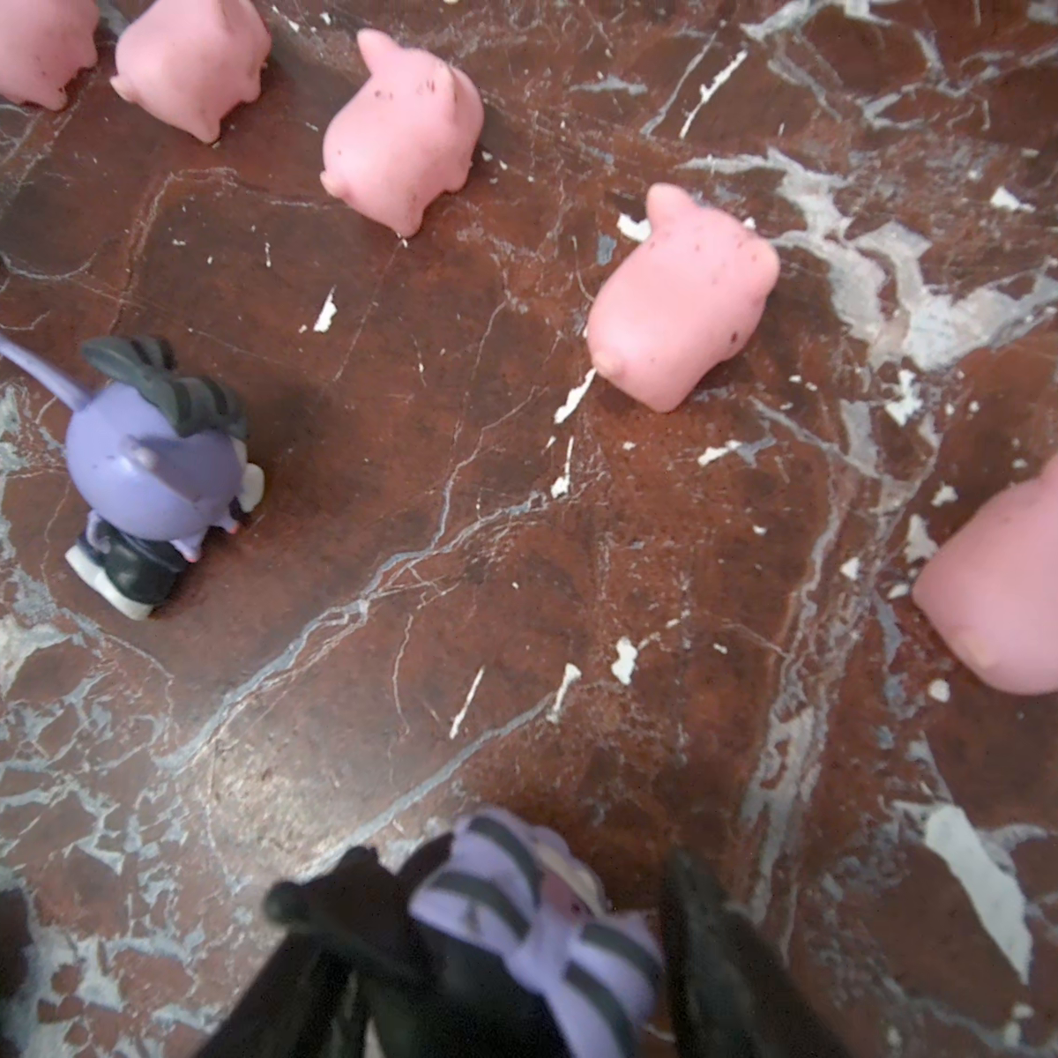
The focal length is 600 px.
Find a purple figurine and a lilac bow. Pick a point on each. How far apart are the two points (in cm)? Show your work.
Purple figurine: pixel (167, 479), depth ~ 12.0 cm
Lilac bow: pixel (496, 897), depth ~ 7.4 cm
Offset across the image ~ 8.6 cm
Depth offset = 12.0 - 7.4 = 4.6 cm
Total distance = sqrt(offset across the image**2 + depth offset**2) = sqrt(8.6**2 + 4.6**2) = 9.8 cm
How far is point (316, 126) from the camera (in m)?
0.185
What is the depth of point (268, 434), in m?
0.158
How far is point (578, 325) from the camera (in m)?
0.154
